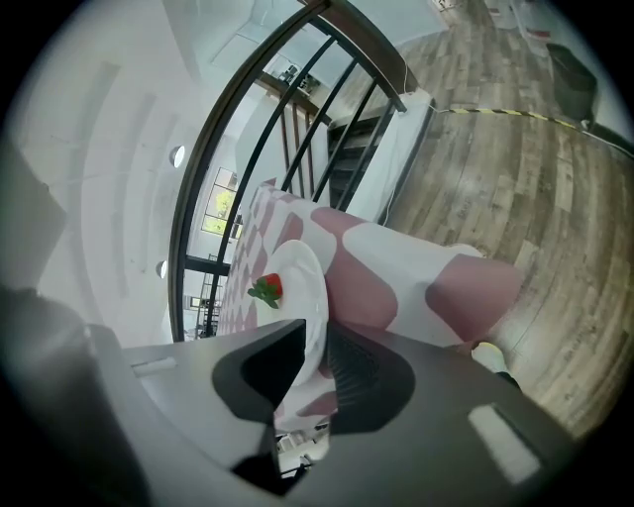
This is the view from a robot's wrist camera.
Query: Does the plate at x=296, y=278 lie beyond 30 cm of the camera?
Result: no
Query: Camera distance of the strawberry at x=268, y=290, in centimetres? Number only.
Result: 16.0
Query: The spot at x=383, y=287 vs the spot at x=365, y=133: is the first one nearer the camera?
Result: yes
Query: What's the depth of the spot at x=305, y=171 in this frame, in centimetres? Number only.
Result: 207.6
